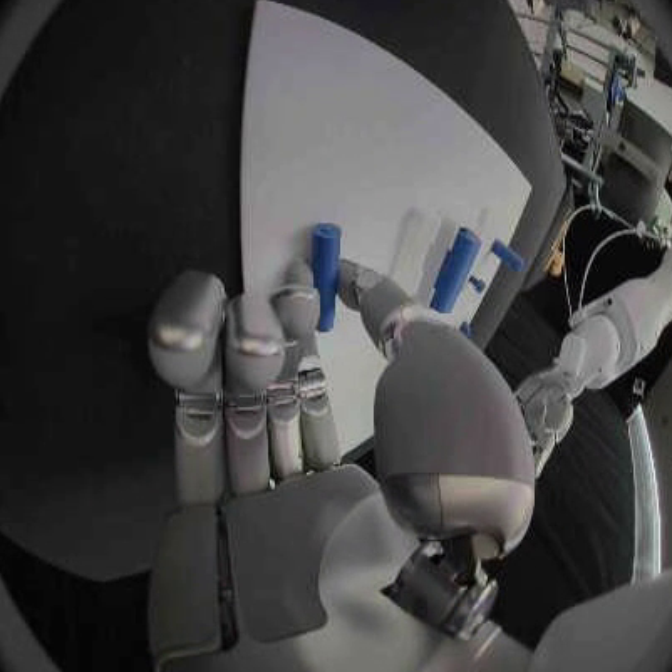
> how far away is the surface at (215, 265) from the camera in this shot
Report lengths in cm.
9.7 cm
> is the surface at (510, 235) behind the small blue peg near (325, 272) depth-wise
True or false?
true
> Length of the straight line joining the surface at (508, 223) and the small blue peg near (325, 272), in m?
0.287 m
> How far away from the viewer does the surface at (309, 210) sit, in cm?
10.2 cm
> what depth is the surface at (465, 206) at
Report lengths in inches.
6.5 in
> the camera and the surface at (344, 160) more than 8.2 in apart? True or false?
false
